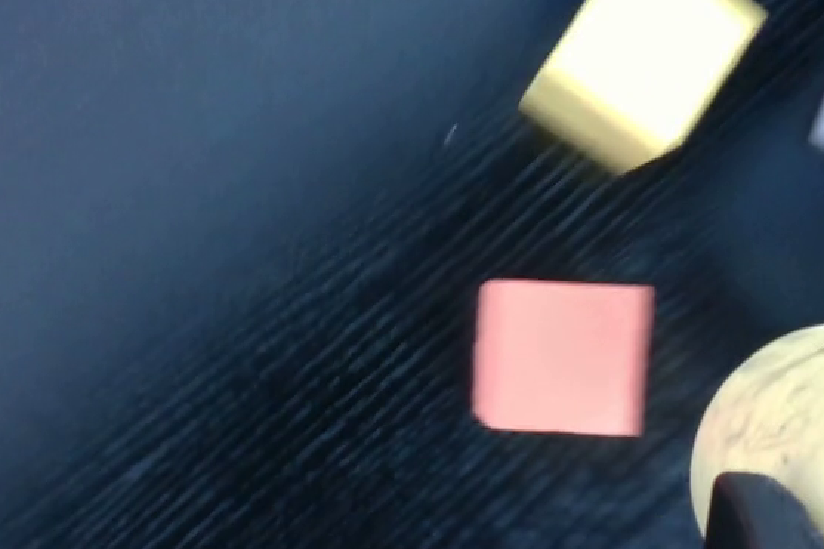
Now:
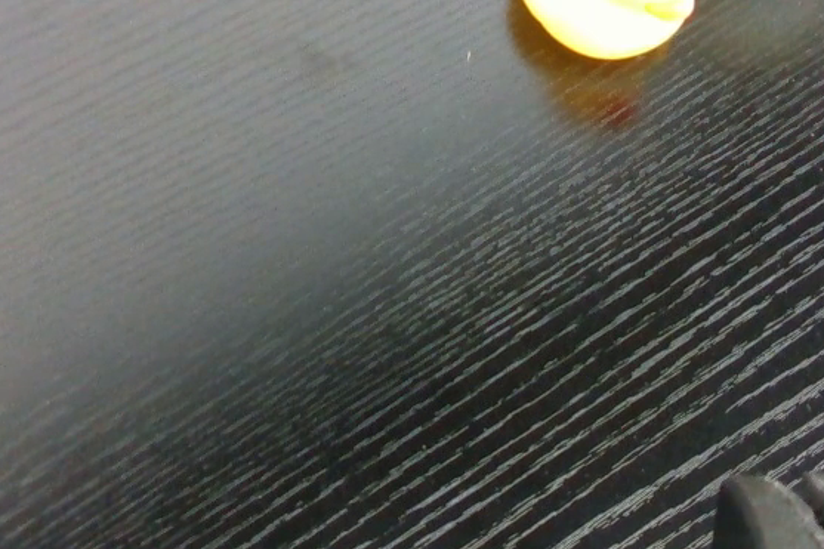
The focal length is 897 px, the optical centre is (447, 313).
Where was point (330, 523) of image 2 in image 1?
out of view
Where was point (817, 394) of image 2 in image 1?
out of view
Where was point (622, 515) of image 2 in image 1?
out of view
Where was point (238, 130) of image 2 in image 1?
out of view
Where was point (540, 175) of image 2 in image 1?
out of view
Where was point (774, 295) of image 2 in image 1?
out of view
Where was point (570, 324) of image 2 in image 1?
out of view
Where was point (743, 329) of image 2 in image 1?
out of view
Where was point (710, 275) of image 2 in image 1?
out of view
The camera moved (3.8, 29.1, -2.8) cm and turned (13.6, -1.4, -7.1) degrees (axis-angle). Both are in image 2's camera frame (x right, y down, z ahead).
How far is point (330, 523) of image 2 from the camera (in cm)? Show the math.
Same point in image 1: out of view, so can't triangulate
Depth ≈ 20.6 cm
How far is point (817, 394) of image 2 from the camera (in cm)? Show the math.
Same point in image 1: out of view, so can't triangulate
Depth ≈ 22.2 cm
